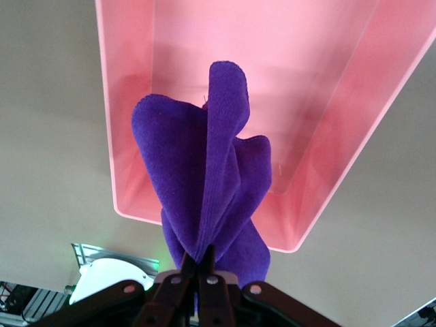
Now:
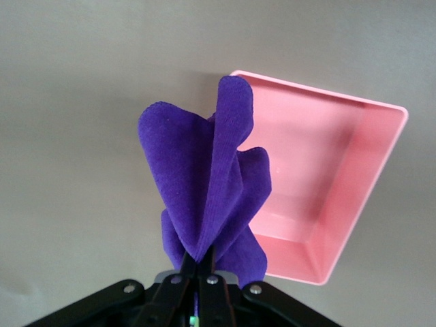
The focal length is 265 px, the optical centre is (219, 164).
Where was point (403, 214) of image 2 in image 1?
[424, 161]
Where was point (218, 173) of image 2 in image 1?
moved
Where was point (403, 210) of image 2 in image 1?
[425, 156]
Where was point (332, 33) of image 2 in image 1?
out of view
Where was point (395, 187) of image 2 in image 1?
[420, 121]
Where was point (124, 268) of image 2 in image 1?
[66, 213]
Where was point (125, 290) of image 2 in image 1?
on the gripper
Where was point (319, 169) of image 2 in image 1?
[303, 92]
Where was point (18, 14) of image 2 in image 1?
out of view
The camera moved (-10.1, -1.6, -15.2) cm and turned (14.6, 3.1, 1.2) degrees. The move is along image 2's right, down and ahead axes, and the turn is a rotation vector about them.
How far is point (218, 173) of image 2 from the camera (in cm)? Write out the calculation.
Match in image 1: it moved, so can't triangulate
Depth ~ 15.8 cm
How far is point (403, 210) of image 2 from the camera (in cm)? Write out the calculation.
Match in image 1: (425, 156)
Lens distortion: small
Corrected for the turn = (425, 156) rotated by (-14.6, -3.1, -1.2) degrees = (408, 219)
Shift in y = 219 - 210 = 9 px, too small to triangulate
Depth ~ 50.3 cm
